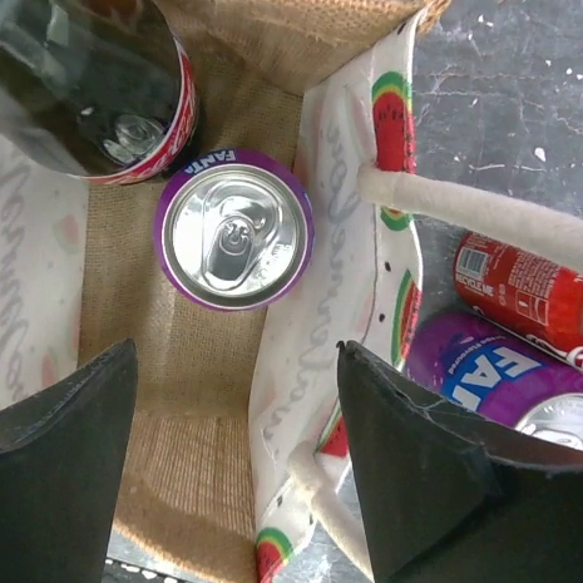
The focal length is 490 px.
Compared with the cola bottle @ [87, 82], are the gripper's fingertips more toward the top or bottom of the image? Bottom.
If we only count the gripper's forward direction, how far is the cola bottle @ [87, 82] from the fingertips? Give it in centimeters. ~2.1 centimeters.
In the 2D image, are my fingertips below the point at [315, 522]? No.
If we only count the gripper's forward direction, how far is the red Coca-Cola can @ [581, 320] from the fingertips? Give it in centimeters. ~3.7 centimeters.
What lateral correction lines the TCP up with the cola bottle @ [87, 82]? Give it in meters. 0.031 meters left.
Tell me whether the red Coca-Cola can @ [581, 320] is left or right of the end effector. Right.
